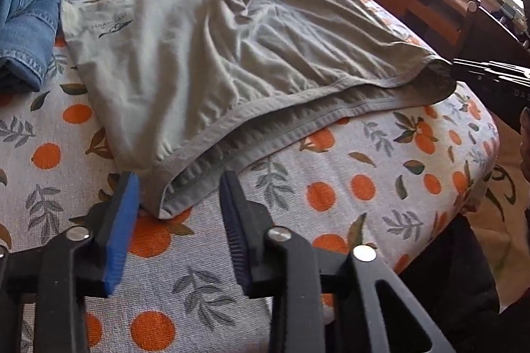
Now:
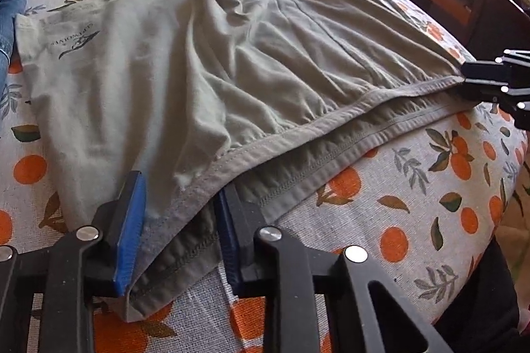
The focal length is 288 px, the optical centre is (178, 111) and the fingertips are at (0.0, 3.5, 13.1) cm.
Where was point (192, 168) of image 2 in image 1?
[212, 111]
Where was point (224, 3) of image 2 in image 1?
[233, 7]
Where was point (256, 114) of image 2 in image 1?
[255, 85]
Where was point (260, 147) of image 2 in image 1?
[260, 104]
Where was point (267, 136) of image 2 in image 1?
[264, 98]
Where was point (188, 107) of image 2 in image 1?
[206, 73]
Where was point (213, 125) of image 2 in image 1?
[227, 83]
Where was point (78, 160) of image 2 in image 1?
[122, 104]
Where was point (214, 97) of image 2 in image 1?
[225, 69]
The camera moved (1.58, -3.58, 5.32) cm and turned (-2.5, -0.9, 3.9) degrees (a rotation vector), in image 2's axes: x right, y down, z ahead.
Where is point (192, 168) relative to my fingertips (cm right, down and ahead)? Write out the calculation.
Same point in image 1: (212, 111)
Lens distortion: small
Corrected for the turn = (212, 111) rotated by (2.5, 0.9, -3.9) degrees = (216, 96)
Shift in y = 96 - 168 = -72 px
Pixels from centre = 96 - 111 = -15 px
Depth = (focal length * move down - pixels from centre * move ahead) / shift = (288 * (-3.58) - (-15) * 5.32) / (-72) = (-1031.04 - (-79.8)) / (-72) = -951.24 / (-72) = 13.2 cm
Right of the camera = (x - centre x) * depth / focal length = (192 - 178) * 13.2 / 288 = 0.6 cm
Down from the camera = (y - centre y) * depth / focal length = (168 - 111) * 13.2 / 288 = 2.6 cm
From the fingertips = (right, down, depth) - fingertips = (0.6, 2.6, 13.2) - (0.0, 3.5, 13.1) = (0.6, -0.9, 0.1) cm
Is that point where the fingertips would close? yes
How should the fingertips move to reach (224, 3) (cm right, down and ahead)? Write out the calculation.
Same point in image 1: (233, 7)
Lens distortion: too large to triangulate
Depth: about 23.1 cm
Right of the camera: about 3.9 cm
Down from the camera: about -9.3 cm
From the fingertips = (right, down, depth) - fingertips = (3.9, -9.3, 23.1) - (0.0, 3.5, 13.1) = (3.9, -12.8, 10.0) cm
Is that point where the fingertips would close? no
